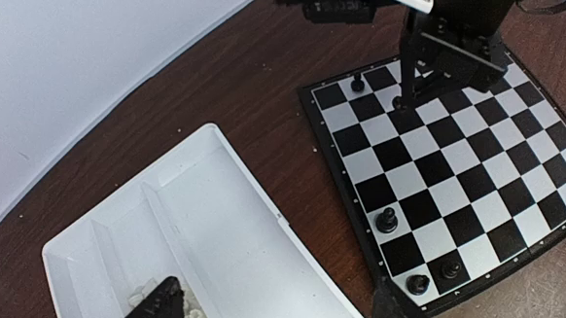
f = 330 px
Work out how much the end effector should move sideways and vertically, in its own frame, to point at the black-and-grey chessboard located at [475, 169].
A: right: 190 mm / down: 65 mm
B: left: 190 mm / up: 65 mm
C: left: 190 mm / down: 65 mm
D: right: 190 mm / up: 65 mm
A
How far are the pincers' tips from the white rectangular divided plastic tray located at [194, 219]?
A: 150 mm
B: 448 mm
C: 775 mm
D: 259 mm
D
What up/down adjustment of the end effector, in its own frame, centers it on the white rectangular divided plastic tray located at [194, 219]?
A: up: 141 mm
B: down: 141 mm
B
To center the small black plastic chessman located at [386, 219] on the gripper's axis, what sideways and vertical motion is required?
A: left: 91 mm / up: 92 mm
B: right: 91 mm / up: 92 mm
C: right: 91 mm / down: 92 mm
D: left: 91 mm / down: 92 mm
C
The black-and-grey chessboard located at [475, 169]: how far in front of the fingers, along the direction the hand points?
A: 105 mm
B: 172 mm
B
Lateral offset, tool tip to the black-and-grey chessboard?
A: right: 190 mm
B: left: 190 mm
A
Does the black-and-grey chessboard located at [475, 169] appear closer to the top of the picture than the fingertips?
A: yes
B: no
A
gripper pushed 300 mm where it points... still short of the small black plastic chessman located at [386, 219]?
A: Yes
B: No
B
